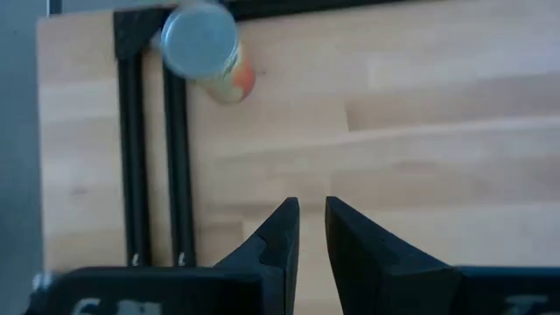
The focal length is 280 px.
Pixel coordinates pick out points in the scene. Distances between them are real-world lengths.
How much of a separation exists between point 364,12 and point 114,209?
1.255 ft

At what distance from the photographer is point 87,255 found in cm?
34.3

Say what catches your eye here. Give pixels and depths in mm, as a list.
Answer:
- orange-labelled can [203, 44]: 247 mm

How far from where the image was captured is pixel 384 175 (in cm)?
32.7

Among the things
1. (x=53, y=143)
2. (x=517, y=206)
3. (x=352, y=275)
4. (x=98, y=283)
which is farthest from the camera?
(x=53, y=143)

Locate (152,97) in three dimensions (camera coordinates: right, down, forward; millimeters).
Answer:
(-161, -78, 348)

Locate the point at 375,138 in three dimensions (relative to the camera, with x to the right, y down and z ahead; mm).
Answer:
(108, -26, 329)

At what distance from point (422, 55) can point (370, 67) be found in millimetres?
61

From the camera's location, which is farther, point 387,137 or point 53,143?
point 53,143

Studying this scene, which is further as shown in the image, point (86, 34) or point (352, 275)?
point (86, 34)

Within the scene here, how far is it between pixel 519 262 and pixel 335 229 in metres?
0.349

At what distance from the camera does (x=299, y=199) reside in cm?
33.3

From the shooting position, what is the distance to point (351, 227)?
3.07 inches

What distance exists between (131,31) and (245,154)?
0.659ft

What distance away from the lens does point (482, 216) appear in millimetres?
317

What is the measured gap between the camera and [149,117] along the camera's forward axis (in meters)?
0.347

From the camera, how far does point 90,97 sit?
1.160 ft

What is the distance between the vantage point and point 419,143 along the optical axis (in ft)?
1.066
